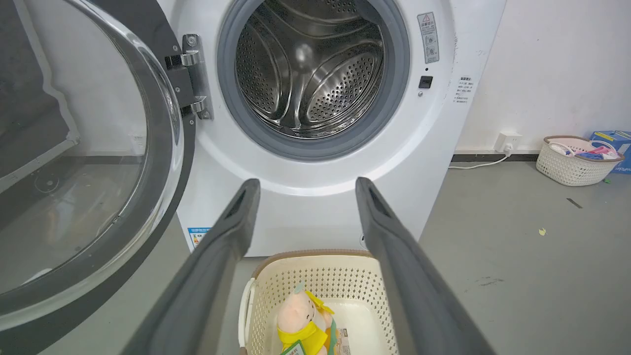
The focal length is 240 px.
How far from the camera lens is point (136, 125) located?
302 mm

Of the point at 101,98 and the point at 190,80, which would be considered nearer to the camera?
the point at 101,98

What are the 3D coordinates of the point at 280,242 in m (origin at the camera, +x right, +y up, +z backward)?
(-0.078, -0.179, -0.605)

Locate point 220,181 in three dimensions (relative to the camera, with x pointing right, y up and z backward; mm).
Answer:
(-189, -20, -498)

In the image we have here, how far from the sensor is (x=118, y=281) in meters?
0.317

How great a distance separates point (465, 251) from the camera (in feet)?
2.317

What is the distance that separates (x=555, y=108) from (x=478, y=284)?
987 millimetres

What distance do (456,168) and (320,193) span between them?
2.893 feet

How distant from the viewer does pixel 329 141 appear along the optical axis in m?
0.511

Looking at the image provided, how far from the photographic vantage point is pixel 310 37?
68.8cm

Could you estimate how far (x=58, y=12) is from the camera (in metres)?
0.190

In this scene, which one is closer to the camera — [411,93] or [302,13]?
[411,93]

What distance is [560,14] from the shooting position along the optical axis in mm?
828

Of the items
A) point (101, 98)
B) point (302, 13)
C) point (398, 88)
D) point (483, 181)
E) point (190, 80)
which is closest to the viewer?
point (101, 98)

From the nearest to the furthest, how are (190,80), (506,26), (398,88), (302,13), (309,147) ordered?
1. (190,80)
2. (398,88)
3. (309,147)
4. (302,13)
5. (506,26)

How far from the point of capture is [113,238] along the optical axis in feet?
0.961

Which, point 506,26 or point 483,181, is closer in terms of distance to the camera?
point 506,26

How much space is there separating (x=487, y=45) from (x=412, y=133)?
0.192m

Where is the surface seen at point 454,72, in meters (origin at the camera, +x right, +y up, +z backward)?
(0.252, 0.175, -0.412)

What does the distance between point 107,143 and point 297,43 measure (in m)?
0.585

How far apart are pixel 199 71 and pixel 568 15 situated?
1317mm

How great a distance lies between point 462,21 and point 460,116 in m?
0.164

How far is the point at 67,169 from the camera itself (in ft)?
0.824
